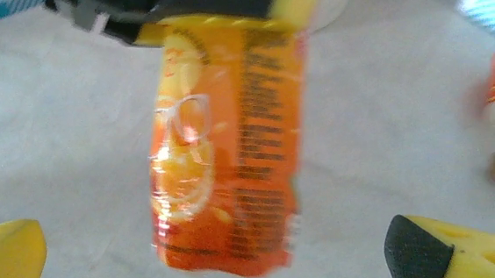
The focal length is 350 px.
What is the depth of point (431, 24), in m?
0.46
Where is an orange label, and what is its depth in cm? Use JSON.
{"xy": [228, 123], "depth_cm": 12.8}
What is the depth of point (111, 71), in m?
0.45
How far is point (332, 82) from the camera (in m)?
0.41
